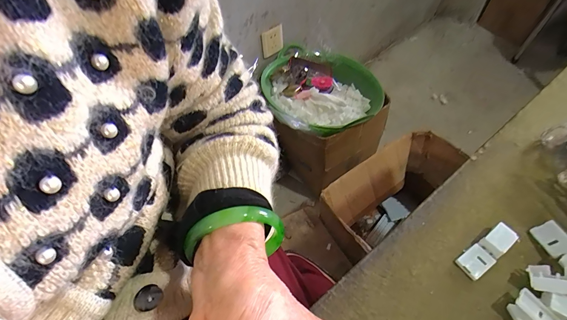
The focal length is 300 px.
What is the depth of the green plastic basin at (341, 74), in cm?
99.2
